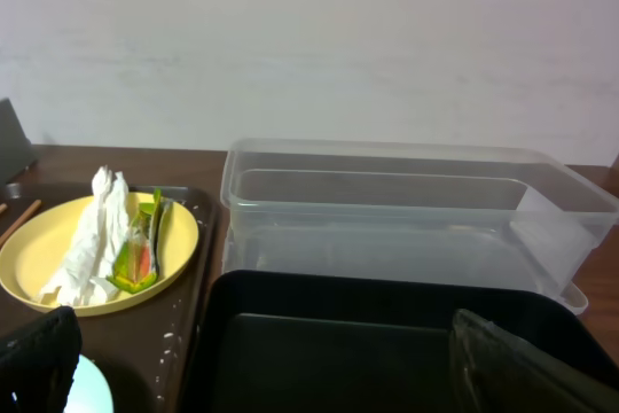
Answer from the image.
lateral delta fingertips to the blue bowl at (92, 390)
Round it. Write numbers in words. left ten centimetres
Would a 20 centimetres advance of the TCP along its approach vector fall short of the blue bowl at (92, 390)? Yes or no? no
